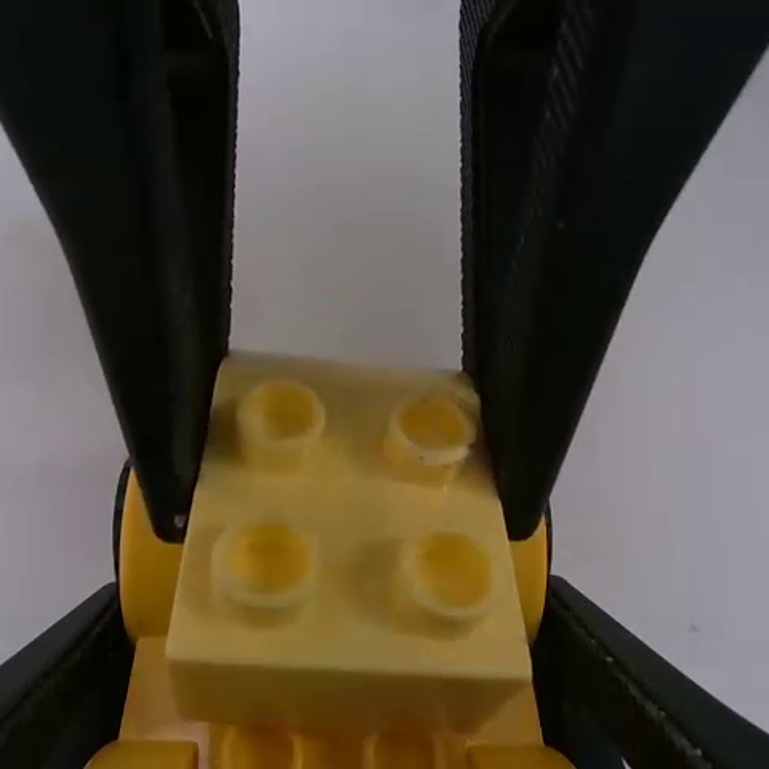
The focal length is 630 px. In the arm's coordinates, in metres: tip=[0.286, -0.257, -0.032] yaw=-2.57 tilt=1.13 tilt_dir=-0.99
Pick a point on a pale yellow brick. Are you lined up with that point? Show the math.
Pale yellow brick: at (345, 640)
Spot straight below the gripper: (332, 617)
Offset right in the picture: about 0.001 m
Offset up in the picture: about -0.013 m
Picture right, in the arm's axes = (cos(yaw), sin(yaw)) = (cos(-2.57), sin(-2.57)) = (-0.841, -0.541)
Picture up, in the arm's axes = (-sin(yaw), cos(yaw)) = (0.541, -0.841)
Move = offset right * picture right + offset up * picture up = 0.001 * (-0.841, -0.541) + (-0.013) * (0.541, -0.841) = (-0.008, 0.010) m
Goal = tip + move = (0.286, -0.257) + (-0.008, 0.010) = (0.278, -0.247) m
Length of the move = sqrt((-0.008)^2 + 0.010^2) = 0.013 m
Lined up (within 0.02 m)? 0.013 < 0.02, so yes
